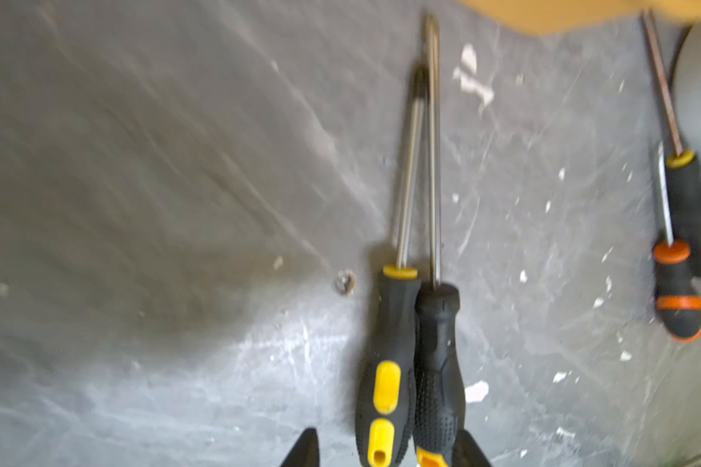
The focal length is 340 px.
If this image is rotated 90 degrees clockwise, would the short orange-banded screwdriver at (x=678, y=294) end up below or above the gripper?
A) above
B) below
B

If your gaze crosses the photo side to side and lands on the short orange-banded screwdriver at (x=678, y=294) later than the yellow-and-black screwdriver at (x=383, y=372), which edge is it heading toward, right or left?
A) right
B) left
A

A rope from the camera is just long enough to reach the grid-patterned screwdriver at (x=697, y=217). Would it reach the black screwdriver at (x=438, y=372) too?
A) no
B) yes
B

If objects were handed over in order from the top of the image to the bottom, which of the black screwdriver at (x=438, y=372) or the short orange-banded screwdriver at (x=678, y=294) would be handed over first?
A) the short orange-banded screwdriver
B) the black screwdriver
A

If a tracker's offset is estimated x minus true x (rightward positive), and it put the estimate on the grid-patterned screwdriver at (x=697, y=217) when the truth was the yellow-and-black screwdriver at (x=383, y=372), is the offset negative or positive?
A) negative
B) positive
B

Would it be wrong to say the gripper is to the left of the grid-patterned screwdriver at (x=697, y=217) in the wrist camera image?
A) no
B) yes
A

